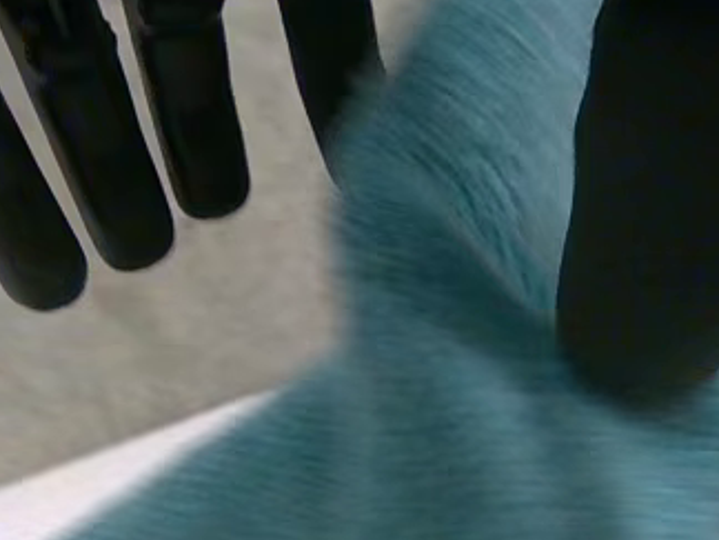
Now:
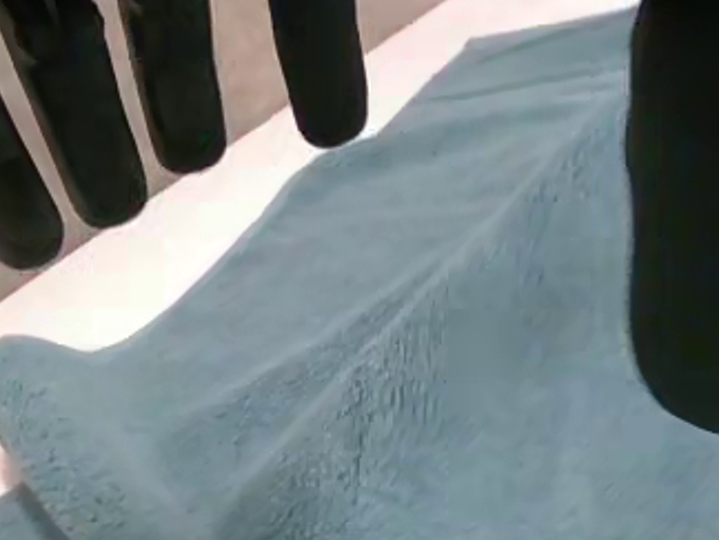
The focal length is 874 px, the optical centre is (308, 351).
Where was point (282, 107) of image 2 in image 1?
hidden
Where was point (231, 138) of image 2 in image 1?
hidden
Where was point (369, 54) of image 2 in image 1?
hidden
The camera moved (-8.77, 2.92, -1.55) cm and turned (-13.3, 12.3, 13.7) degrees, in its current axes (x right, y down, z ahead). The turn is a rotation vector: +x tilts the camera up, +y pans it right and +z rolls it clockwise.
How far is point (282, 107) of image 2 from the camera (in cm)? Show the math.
In image 1: hidden, so can't triangulate
Depth by eye: about 78.8 cm
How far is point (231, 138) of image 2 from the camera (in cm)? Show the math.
In image 1: hidden, so can't triangulate
Depth by eye: about 76.1 cm
